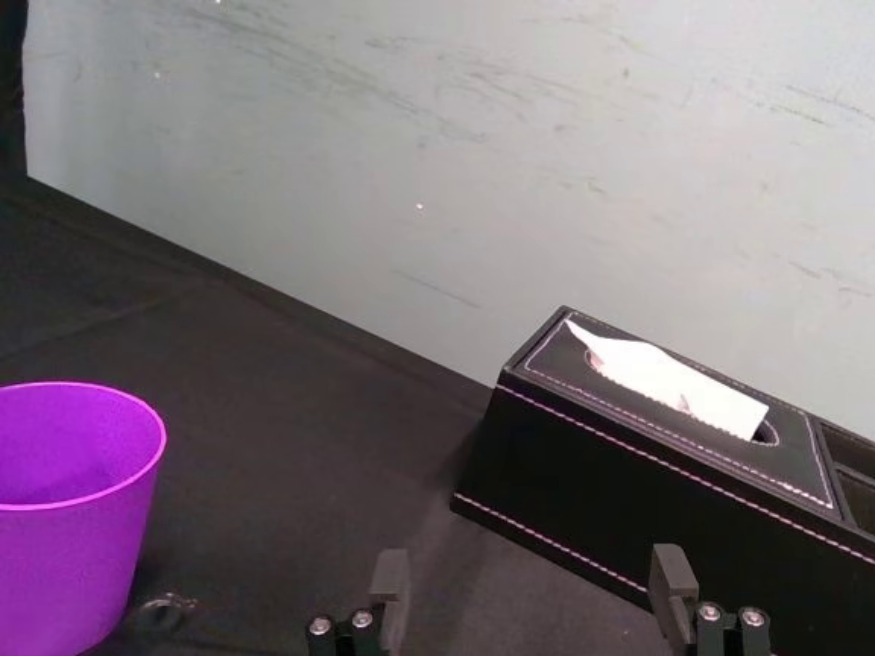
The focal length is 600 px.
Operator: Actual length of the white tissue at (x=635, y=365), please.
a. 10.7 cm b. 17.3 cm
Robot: a.
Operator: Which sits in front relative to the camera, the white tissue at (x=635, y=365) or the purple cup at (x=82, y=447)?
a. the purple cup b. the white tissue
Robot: a.
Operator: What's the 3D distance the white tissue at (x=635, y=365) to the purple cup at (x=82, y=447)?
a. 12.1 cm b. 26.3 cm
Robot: b.
